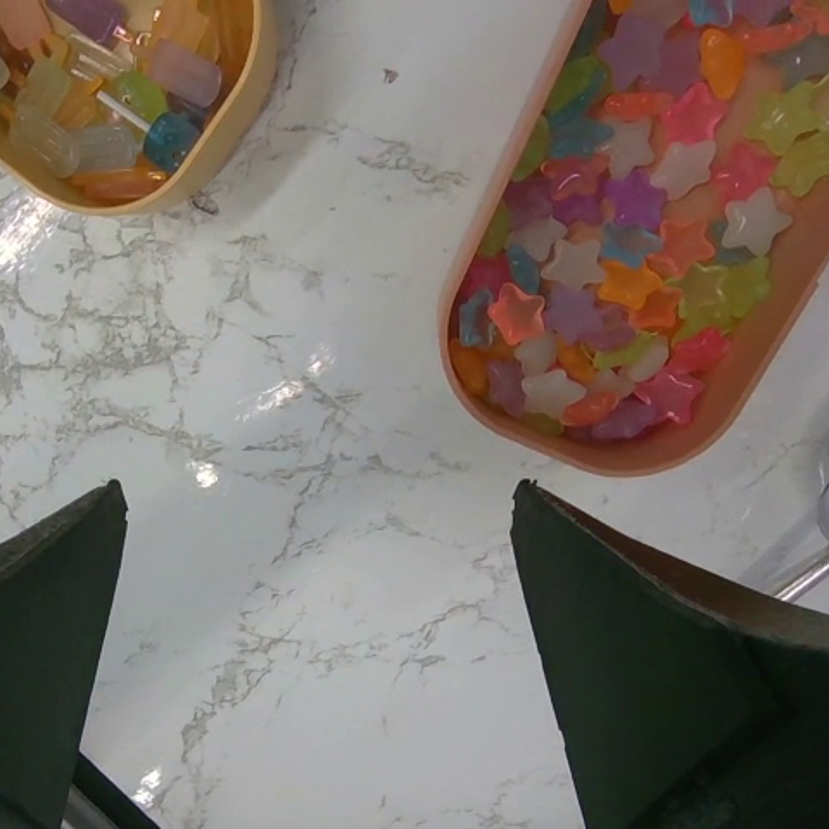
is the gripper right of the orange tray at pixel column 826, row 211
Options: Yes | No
No

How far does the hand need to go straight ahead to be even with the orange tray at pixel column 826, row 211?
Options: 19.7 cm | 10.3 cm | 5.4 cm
10.3 cm

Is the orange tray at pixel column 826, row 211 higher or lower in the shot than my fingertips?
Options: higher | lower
higher

